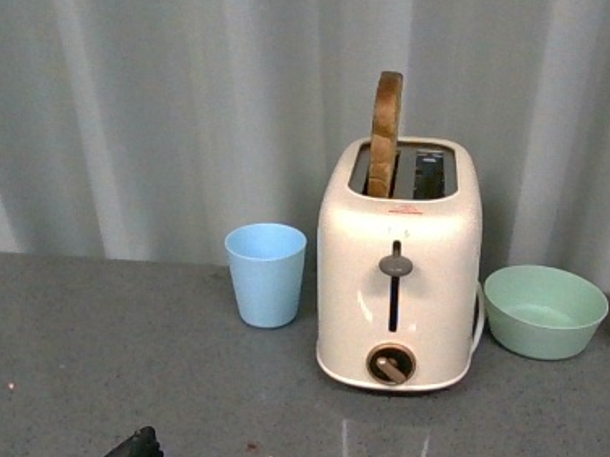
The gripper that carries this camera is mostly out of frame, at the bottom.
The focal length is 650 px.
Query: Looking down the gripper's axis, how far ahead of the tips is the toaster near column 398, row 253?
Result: 359mm
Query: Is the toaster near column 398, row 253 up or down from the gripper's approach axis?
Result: down
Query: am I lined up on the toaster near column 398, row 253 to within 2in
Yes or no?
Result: no
